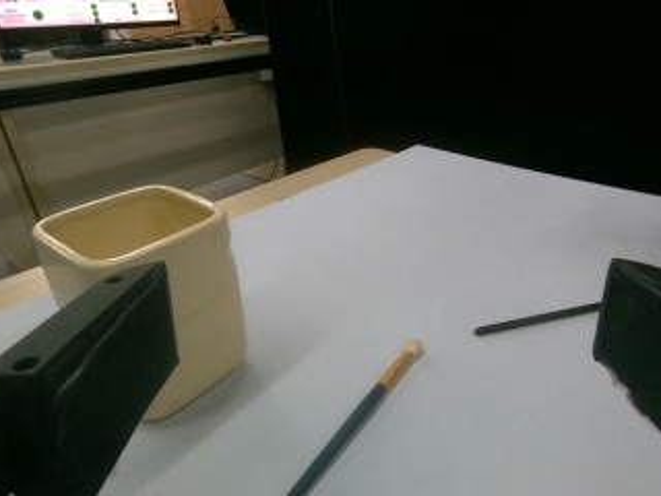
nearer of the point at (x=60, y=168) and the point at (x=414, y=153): The point at (x=414, y=153).
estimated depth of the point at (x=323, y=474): 0.227m.
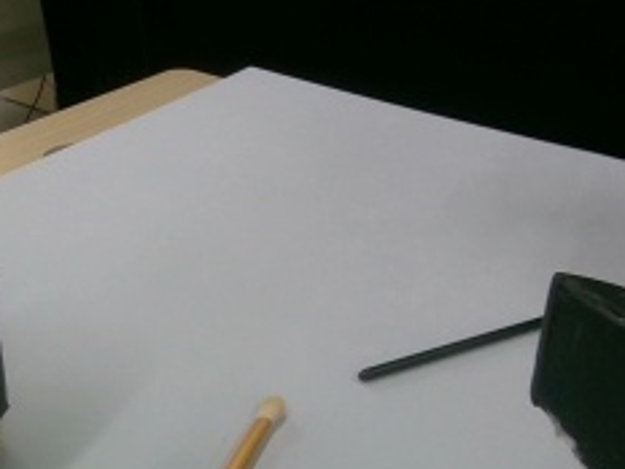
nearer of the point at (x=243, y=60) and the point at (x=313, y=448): The point at (x=313, y=448).
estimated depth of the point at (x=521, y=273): 0.375m.
